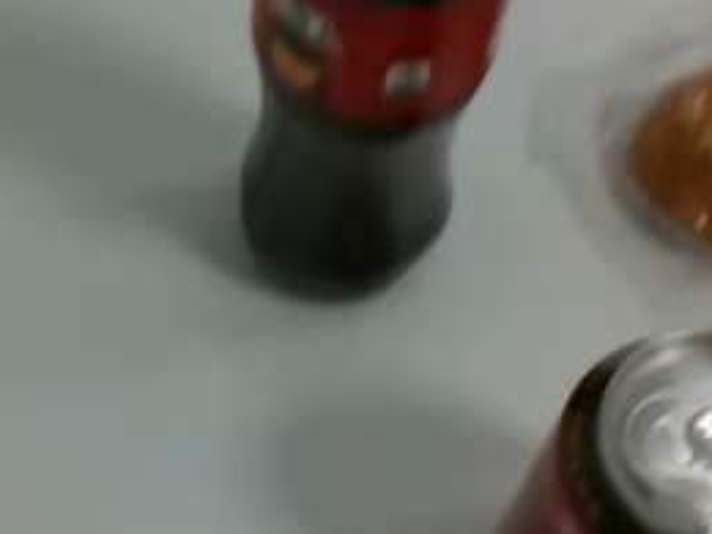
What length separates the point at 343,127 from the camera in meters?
0.39

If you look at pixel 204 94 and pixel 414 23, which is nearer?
pixel 414 23

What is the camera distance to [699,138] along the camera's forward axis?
0.49 m

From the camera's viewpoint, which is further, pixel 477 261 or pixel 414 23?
pixel 477 261

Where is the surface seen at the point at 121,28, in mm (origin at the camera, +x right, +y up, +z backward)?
(-74, 76, -522)

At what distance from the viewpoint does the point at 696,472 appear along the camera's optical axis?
347mm

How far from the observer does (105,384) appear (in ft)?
1.51

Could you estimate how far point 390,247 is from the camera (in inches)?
18.06

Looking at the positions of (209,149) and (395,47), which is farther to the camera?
(209,149)

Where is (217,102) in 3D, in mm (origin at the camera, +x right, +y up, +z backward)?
(-43, 51, -512)

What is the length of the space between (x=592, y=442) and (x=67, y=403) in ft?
0.54

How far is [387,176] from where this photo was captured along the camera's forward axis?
0.42 metres

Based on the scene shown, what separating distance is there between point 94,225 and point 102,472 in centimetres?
7.8

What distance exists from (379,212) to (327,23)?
83mm

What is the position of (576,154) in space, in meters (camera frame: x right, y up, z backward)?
(0.067, 0.035, -0.517)

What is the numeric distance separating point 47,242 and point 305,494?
106mm

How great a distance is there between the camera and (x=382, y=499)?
455 millimetres

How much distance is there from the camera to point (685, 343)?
363mm

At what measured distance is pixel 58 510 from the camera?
0.44m

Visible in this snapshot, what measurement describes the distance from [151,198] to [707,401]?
19.8 centimetres

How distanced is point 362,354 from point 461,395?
3.0 centimetres
